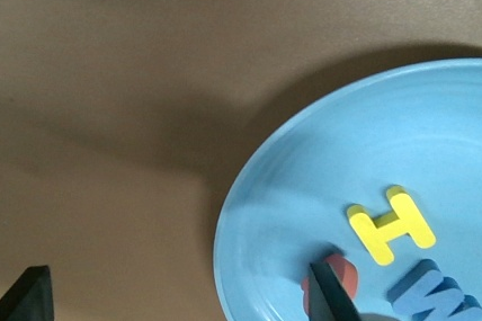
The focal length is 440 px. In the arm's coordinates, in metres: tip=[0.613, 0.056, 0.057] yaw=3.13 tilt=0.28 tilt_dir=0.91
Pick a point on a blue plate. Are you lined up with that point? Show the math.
Blue plate: at (469, 132)
Going straight down, the gripper lands at: (207, 190)
Offset right in the image ≈ 0.115 m
Offset up in the image ≈ 0.039 m
Image right, in the arm's axes = (cos(yaw), sin(yaw)) = (cos(3.13), sin(3.13)) = (-1.000, 0.012)
Image up, in the arm's axes = (-sin(yaw), cos(yaw)) = (-0.012, -1.000)
Move = offset right × image right + offset up × image up = 0.115 × (-1.000, 0.012) + 0.039 × (-0.012, -1.000) = (-0.115, -0.038) m
New position = tip + move = (0.613, 0.056) + (-0.115, -0.038) = (0.498, 0.018) m
Distance to move = √((-0.115)² + (-0.038)²) = 0.121 m
Lined up (within 0.02 m)? 0.121 ≥ 0.02, so no
